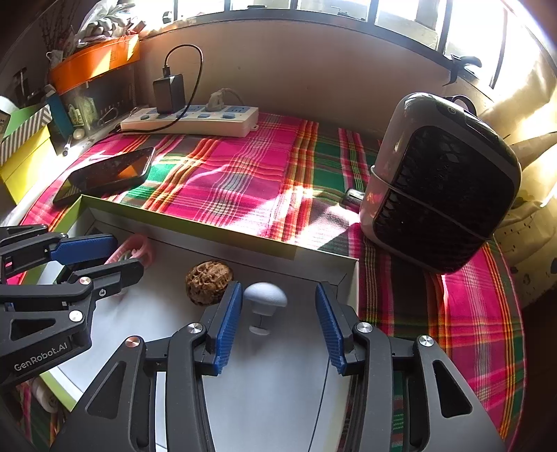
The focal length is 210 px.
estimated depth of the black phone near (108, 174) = 19.6 centimetres
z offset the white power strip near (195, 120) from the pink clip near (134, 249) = 13.6 centimetres
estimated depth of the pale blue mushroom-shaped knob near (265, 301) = 11.3 centimetres
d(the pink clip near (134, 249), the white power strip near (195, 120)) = 22.3 centimetres
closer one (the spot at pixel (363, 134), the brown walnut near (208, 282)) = the brown walnut near (208, 282)
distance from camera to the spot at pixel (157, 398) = 8.5 centimetres
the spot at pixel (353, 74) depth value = 28.3 centimetres
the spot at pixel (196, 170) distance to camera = 21.8 centimetres
